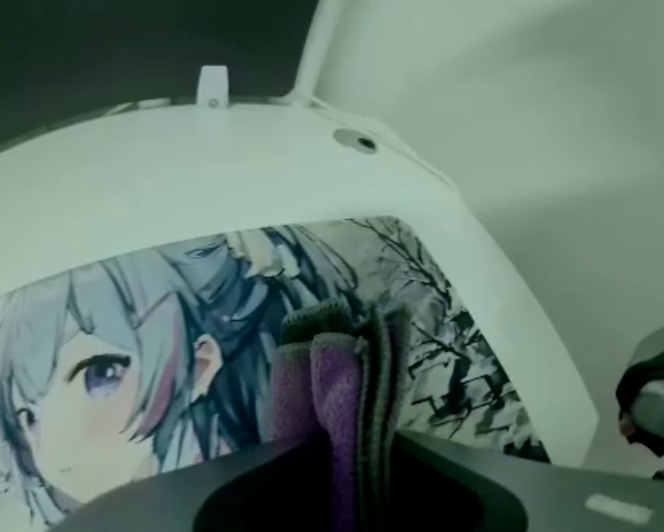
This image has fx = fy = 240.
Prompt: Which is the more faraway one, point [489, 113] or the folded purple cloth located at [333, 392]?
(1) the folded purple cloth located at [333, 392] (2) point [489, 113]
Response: (2)

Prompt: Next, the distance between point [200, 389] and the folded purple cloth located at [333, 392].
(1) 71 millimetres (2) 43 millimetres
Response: (1)

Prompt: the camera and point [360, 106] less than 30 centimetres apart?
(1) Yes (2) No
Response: (2)

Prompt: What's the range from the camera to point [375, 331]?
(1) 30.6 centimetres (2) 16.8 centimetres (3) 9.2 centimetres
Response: (3)

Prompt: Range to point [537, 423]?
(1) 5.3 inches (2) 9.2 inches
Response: (1)

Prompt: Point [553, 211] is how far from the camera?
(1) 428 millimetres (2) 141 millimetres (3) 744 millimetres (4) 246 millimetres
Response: (4)

